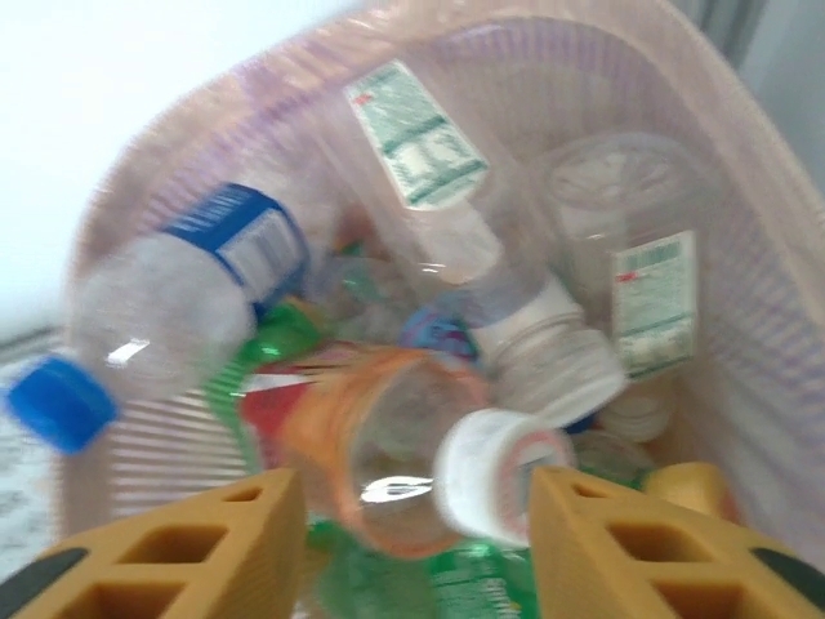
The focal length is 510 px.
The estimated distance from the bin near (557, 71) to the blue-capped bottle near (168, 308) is nineteen centimetres.
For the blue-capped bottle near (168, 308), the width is six centimetres.
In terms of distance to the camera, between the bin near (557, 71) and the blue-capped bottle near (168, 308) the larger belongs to the bin.
